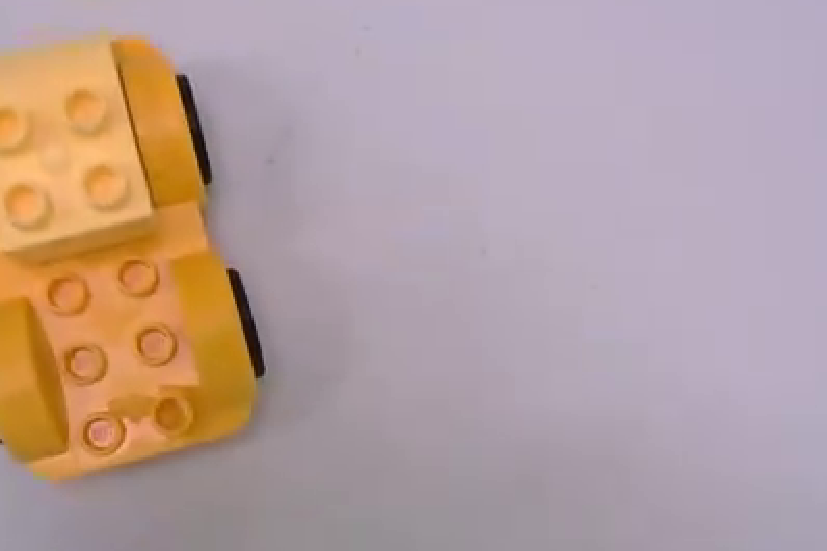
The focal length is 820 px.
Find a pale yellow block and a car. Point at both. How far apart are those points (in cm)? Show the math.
Pale yellow block: pixel (61, 150), depth ≈ 16.5 cm
Car: pixel (92, 252), depth ≈ 18.2 cm
Offset across the image ≈ 2.0 cm
Depth offset = 18.2 - 16.5 = 1.7 cm
Straight-line distance = √(offset across the image² + depth offset²) = √(2.0² + 1.7²) = 2.6 cm
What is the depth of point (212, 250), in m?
0.187
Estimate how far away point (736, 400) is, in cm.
21.8
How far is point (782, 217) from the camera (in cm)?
22.4
